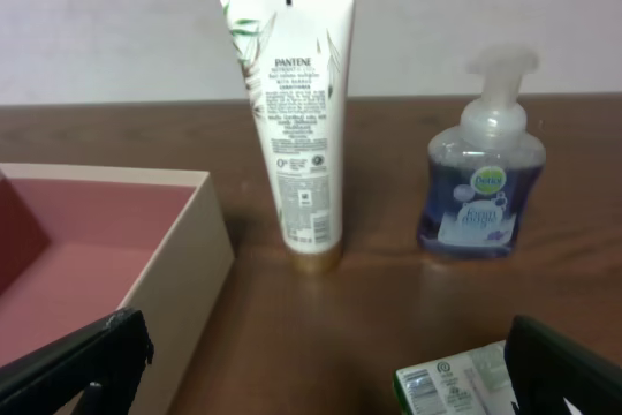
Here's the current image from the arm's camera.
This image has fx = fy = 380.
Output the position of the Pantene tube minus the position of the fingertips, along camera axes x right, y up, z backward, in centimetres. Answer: -1.4, 8.4, -14.2
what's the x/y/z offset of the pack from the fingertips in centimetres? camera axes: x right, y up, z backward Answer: 7.7, -6.7, -11.4
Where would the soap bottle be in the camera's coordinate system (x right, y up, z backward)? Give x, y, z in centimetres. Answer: 11.0, 2.2, -25.7
